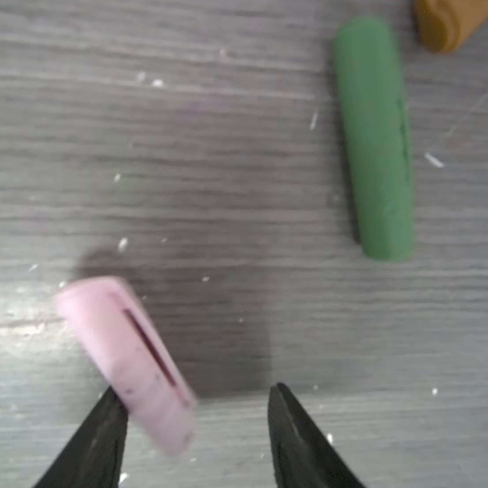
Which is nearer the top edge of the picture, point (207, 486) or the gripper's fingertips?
The gripper's fingertips are nearer the top of the picture than point (207, 486).
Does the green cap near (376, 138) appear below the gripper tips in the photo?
No.
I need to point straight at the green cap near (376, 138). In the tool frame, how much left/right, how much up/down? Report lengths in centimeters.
Go 4.3 cm to the right and 7.3 cm up.
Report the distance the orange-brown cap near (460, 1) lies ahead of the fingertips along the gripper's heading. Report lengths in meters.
Still 0.022 m.
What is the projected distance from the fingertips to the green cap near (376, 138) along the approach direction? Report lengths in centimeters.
The green cap near (376, 138) is 1.4 cm ahead.
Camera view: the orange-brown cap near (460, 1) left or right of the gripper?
The answer is right.
